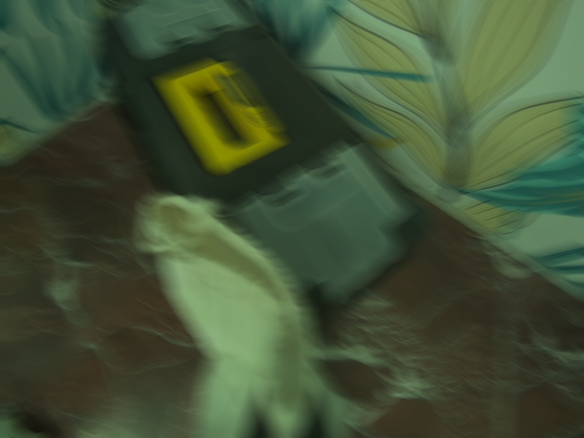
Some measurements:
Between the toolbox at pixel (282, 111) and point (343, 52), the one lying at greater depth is point (343, 52).
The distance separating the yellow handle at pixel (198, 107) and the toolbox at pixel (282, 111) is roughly 8.3 cm.
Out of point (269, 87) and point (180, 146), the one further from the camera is point (269, 87).
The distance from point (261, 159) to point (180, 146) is 7.4 cm.
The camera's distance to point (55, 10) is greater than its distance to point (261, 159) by 17.0 cm.
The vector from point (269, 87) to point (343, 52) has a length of 20.8 cm.
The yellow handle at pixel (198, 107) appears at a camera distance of 25.0 cm.
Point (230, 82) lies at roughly 26.7 cm from the camera.
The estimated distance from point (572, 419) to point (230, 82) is 58.3 cm.
